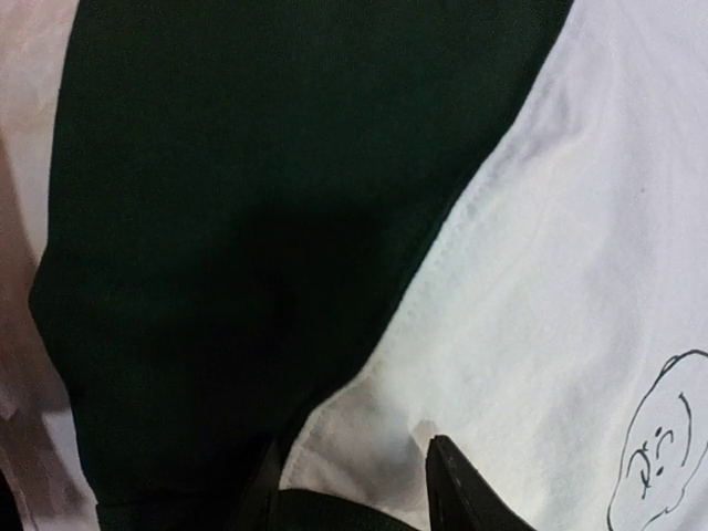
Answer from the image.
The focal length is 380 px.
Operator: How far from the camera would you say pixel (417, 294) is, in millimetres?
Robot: It's roughly 101 millimetres from the lens.
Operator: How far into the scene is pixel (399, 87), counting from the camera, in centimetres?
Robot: 10.3 centimetres from the camera.
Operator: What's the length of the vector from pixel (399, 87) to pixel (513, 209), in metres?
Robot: About 0.051 metres, straight-line.
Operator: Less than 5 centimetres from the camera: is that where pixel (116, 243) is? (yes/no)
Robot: no
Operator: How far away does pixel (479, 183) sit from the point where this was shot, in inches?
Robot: About 4.2 inches from the camera.
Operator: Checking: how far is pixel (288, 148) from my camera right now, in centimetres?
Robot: Maybe 9.7 centimetres.
